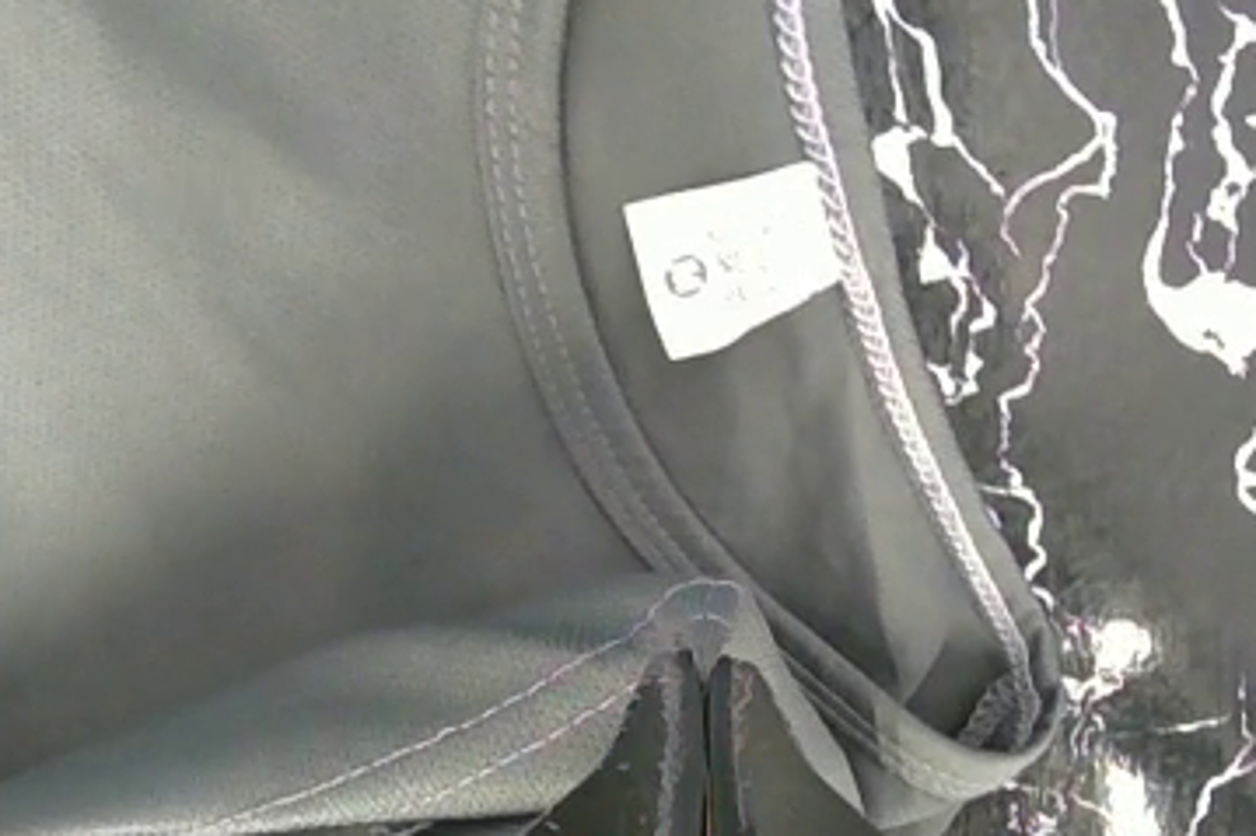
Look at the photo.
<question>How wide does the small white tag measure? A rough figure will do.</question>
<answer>0.03 m.</answer>
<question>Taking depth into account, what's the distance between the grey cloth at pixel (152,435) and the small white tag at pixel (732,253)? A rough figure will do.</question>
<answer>0.10 m.</answer>
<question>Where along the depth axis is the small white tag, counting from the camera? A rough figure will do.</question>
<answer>0.22 m.</answer>
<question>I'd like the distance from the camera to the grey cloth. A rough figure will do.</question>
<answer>0.22 m.</answer>
